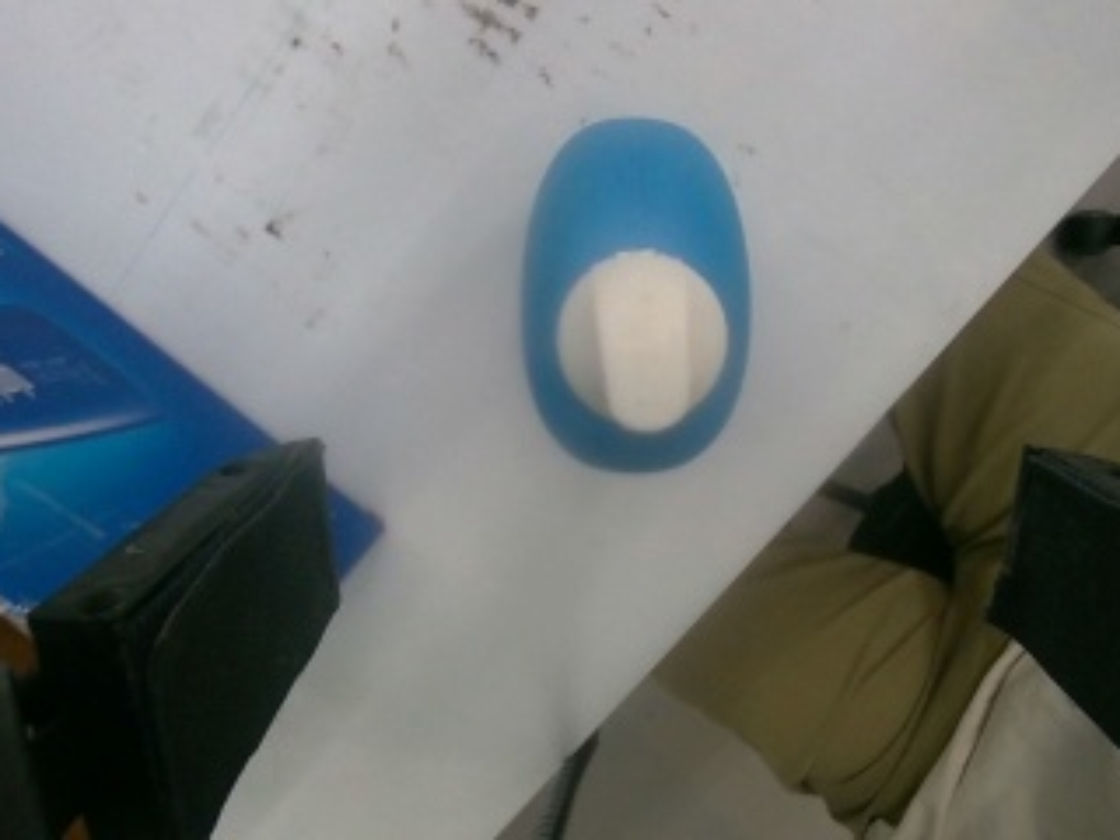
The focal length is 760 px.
depth at the white cap at (642, 323) - 5.4 in
the white cap at (642, 323) width - 1.3 in
